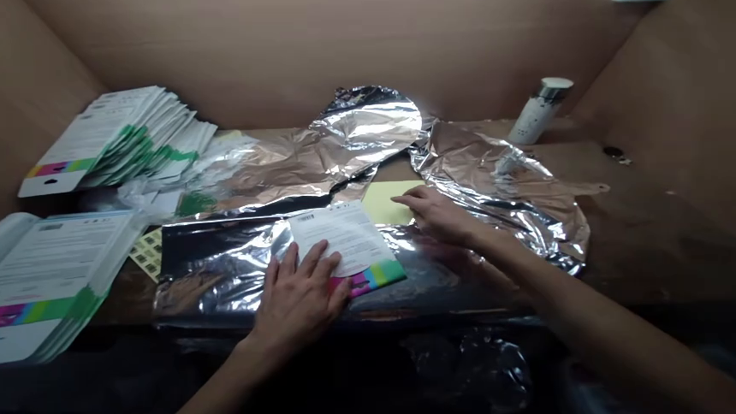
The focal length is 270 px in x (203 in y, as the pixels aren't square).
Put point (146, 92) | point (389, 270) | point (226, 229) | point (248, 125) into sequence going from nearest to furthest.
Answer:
point (389, 270) → point (226, 229) → point (146, 92) → point (248, 125)

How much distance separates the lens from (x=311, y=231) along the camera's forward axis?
1.553 ft

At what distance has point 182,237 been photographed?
0.456 meters

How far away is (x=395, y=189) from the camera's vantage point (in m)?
0.540

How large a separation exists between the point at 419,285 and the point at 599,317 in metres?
0.198

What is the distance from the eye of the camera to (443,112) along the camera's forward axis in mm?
693

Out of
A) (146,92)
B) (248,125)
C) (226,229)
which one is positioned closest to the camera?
(226,229)

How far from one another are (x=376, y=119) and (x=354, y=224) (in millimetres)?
372

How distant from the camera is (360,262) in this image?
17.05 inches

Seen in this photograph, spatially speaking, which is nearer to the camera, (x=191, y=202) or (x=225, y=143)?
(x=191, y=202)

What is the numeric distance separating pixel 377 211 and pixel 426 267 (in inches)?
5.88

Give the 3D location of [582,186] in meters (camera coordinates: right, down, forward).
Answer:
(0.428, -0.056, 0.534)

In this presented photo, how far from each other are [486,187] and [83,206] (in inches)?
30.67

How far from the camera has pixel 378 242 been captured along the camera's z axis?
0.457m

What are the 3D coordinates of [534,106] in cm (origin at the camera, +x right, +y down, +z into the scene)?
(35.5, -28.3, 53.5)

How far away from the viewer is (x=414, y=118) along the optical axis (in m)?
0.599

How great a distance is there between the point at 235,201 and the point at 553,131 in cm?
77.4

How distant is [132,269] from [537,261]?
0.578m

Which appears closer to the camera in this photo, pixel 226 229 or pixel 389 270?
pixel 389 270

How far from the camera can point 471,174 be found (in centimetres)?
56.5

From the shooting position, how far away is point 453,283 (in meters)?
0.407

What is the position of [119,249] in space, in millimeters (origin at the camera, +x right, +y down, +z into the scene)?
(-395, 87, 447)

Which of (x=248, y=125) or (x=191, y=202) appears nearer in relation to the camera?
(x=191, y=202)
